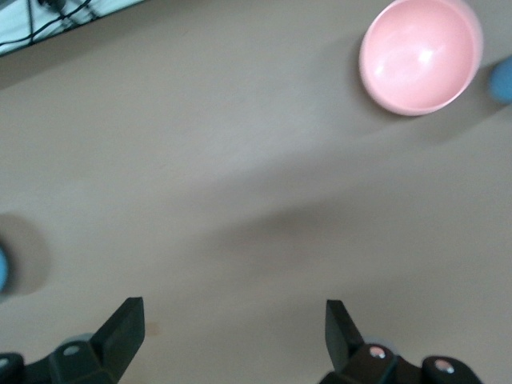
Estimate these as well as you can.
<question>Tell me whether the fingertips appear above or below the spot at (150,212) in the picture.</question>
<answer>In the picture, the fingertips are below the spot at (150,212).</answer>
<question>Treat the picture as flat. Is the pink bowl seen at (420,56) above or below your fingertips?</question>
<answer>The pink bowl seen at (420,56) appears above the fingertips in the picture.</answer>
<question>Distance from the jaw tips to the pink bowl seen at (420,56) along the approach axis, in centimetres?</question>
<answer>26 cm or so.</answer>
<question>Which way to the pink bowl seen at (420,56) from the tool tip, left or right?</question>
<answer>It's right for the pink bowl seen at (420,56).</answer>
